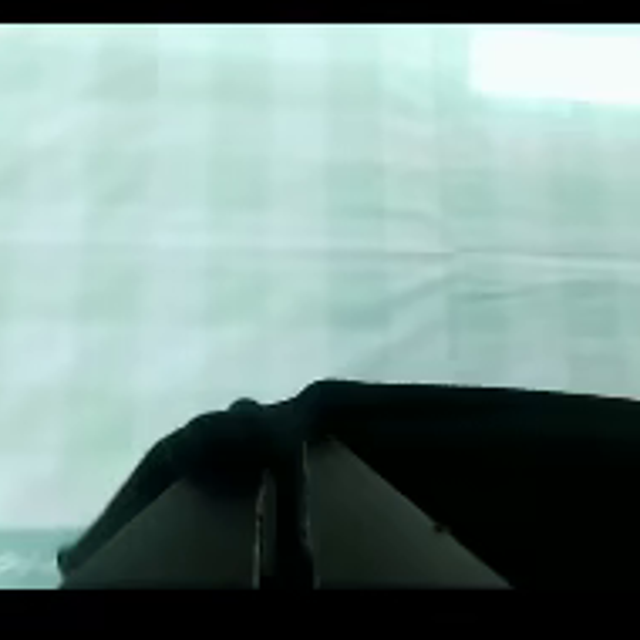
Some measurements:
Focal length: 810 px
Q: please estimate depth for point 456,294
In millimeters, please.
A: About 515 millimeters
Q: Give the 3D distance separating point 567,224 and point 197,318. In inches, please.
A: About 10.0 inches
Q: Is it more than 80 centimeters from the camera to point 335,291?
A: Nope
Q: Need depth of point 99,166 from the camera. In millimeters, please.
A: About 503 millimeters
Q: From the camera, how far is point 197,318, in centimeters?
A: About 48.6 centimeters
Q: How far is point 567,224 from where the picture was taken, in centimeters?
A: About 54.3 centimeters
